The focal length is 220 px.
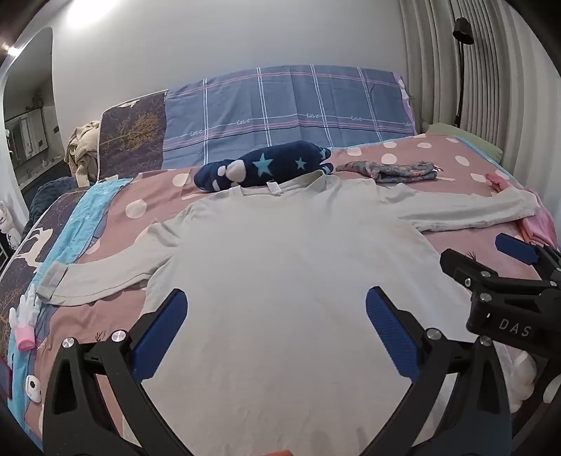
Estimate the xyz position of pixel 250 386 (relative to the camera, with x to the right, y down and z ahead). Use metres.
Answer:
(-0.027, 0.149, 0.163)

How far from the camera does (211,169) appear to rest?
0.565 meters

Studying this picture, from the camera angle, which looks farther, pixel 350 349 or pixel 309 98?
pixel 309 98

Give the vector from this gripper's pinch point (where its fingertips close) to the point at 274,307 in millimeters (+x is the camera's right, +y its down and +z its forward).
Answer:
(-5, 56, 108)

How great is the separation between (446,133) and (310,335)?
1.203m

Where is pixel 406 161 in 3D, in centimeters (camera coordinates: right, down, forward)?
(49.1, -25.4, 69.4)

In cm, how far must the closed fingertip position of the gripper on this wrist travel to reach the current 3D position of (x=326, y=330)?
11.7

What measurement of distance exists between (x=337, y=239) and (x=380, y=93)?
121.4 cm

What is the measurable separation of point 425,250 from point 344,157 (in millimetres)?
656

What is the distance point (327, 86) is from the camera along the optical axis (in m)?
0.998

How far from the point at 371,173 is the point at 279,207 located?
0.794 feet

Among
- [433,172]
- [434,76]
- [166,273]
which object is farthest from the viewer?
[434,76]

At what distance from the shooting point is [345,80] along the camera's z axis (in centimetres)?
100.2

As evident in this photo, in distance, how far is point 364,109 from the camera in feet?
3.358

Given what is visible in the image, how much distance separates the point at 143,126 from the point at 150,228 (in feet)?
2.987

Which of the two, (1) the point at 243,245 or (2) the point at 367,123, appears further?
(2) the point at 367,123

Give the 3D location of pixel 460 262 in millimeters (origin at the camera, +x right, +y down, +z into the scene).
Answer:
(122, 23, 105)

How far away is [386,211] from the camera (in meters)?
0.372

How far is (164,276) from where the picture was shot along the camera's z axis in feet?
0.961

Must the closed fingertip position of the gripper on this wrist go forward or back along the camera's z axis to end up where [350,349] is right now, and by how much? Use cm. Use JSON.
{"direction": "forward", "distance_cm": 5.4}

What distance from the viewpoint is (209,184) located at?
1.908 ft

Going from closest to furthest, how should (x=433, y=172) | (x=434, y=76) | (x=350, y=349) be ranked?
(x=350, y=349), (x=433, y=172), (x=434, y=76)

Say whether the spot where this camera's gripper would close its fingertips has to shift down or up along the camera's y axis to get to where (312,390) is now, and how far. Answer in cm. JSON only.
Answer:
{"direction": "down", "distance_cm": 11.3}

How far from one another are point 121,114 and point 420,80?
6.704ft

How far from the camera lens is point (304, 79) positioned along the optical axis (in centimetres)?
98.4

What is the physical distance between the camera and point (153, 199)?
589 mm

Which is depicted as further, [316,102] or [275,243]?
[316,102]
